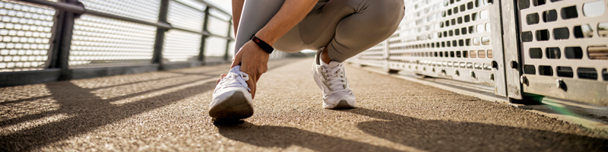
- gripper aperture needed for the white sneaker located at 333,84?
- 8.2 cm.
- Depth comparison between the white sneaker located at 333,84 and the sneaker sole located at 232,109: which is farther?
- The white sneaker.
- I need the width of the railing post located at 204,35.
- 5.6 cm.
